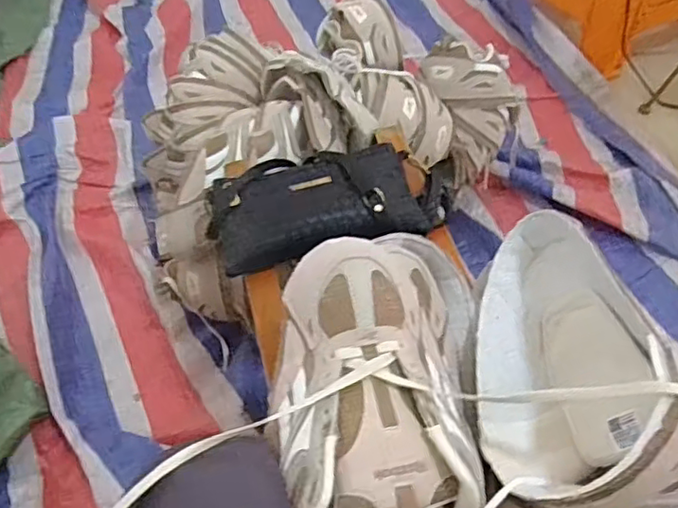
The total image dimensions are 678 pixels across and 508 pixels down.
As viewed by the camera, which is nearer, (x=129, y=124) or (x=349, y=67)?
(x=349, y=67)

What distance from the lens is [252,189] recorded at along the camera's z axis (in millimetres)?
637

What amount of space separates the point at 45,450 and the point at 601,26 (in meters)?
1.242

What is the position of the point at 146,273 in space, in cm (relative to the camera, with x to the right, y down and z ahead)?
(-30.9, 3.1, 97.9)

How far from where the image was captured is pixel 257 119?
78.0cm

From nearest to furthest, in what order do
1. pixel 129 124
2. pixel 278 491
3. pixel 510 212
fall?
pixel 278 491, pixel 510 212, pixel 129 124

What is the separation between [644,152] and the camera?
43.92 inches

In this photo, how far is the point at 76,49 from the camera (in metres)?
1.418

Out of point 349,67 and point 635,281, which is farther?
point 635,281

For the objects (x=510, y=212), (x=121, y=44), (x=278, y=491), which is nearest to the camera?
(x=278, y=491)

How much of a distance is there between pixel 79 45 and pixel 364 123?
98.1 centimetres

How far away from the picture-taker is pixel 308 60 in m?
0.820

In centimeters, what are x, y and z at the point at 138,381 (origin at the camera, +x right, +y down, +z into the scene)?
(-29.8, 19.0, 90.7)

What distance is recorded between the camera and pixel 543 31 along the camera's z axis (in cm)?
130.2

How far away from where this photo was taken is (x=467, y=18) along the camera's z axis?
1394mm

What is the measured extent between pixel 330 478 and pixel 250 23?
4.294 feet

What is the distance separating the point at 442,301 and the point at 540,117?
81.5 centimetres

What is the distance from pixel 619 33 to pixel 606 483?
1.087 m

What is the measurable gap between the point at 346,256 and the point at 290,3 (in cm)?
124.2

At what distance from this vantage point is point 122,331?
0.965m

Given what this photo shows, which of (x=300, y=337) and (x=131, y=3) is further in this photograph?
(x=131, y=3)

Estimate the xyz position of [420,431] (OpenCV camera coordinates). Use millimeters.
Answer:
(54, 117, 403)

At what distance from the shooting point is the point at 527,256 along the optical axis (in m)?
0.530
